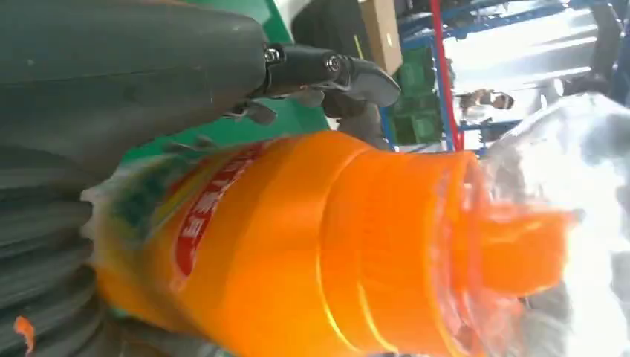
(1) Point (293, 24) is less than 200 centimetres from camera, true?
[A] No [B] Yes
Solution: B
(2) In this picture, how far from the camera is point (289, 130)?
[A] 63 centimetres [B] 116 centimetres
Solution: A
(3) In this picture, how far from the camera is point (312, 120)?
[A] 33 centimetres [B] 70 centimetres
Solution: B
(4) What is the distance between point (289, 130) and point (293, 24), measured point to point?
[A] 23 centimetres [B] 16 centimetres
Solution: A
